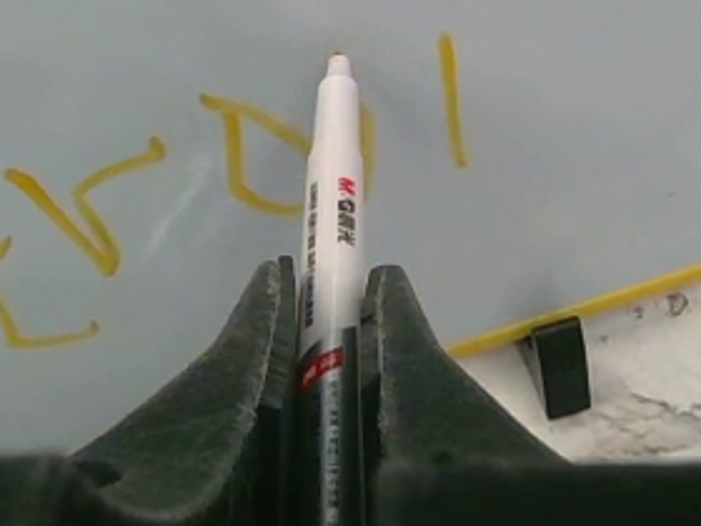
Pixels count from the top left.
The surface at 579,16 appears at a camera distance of 20.2 centimetres.
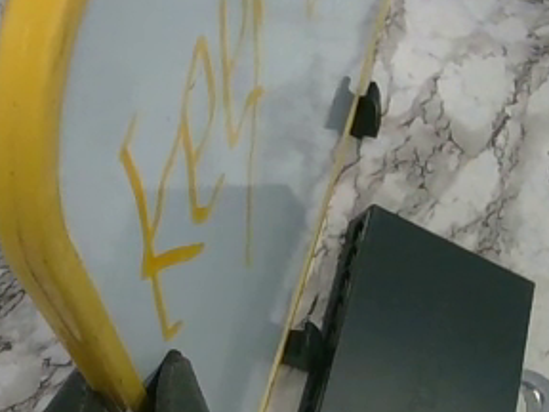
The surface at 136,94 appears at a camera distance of 10.1 centimetres.
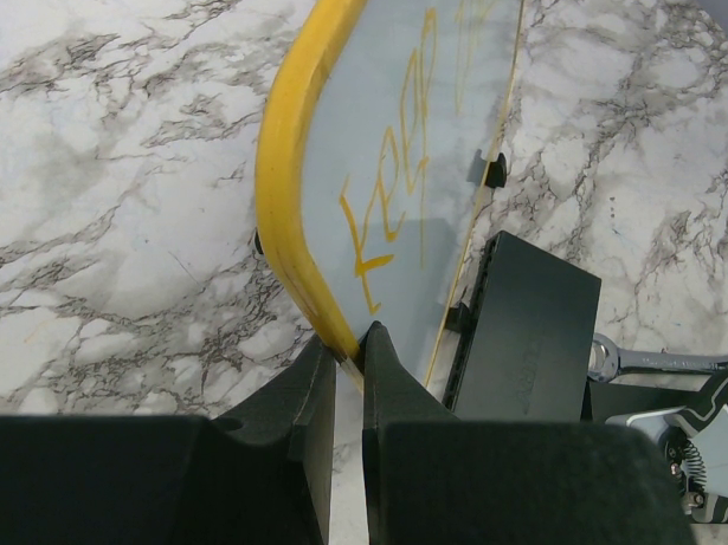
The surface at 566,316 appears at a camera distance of 36.3 centimetres.
